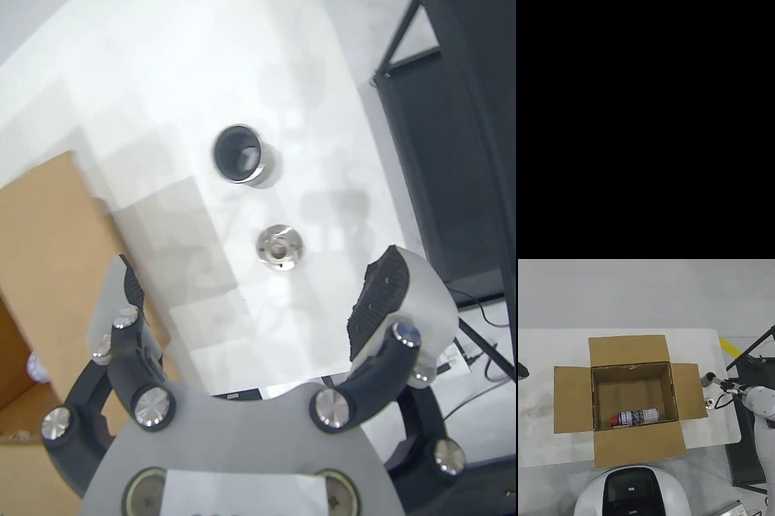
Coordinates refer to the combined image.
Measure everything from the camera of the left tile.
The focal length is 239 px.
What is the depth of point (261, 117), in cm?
26.3
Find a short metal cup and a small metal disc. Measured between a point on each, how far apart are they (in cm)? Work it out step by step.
Short metal cup: pixel (241, 156), depth ~ 25.2 cm
Small metal disc: pixel (281, 249), depth ~ 29.2 cm
Difference in the image plane ~ 10.9 cm
Depth difference = 29.2 - 25.2 = 4.0 cm
Straight-line distance = sqrt(difference in the image plane**2 + depth difference**2) = sqrt(10.9**2 + 4.0**2) = 11.6 cm
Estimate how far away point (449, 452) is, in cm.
5.8
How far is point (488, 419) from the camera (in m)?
0.85
